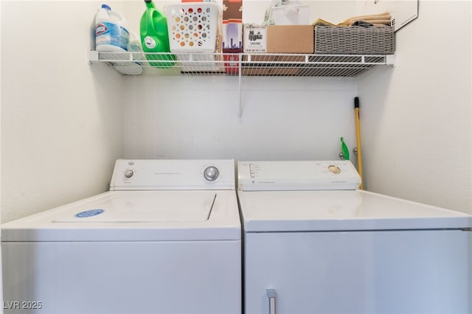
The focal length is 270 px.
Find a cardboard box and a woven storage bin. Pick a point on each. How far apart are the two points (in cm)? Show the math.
Cardboard box: pixel (290, 39), depth ≈ 126.5 cm
Woven storage bin: pixel (354, 40), depth ≈ 126.4 cm
Gap in the image plane ≈ 30.4 cm
Depth gap = 126.5 - 126.4 = 0.1 cm
Straight-line distance = sqrt(gap in the image plane^2 + depth gap^2) = sqrt(30.4^2 + 0.1^2) = 30.4 cm
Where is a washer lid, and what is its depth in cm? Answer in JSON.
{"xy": [141, 208], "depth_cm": 97.7}
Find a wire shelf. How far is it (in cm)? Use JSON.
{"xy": [237, 64], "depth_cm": 139.6}
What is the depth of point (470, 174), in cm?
93.5
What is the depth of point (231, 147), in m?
1.599
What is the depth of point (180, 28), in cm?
120.8
